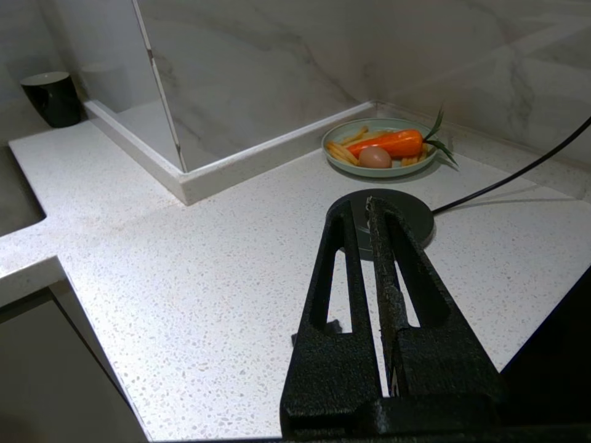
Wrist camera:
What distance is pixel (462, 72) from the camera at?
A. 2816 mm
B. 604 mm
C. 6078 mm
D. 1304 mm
B

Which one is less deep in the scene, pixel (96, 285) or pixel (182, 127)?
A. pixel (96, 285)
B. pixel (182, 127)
A

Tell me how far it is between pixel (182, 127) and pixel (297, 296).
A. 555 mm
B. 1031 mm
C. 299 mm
C

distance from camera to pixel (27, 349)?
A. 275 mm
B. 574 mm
B

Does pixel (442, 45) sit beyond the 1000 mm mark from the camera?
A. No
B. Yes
A

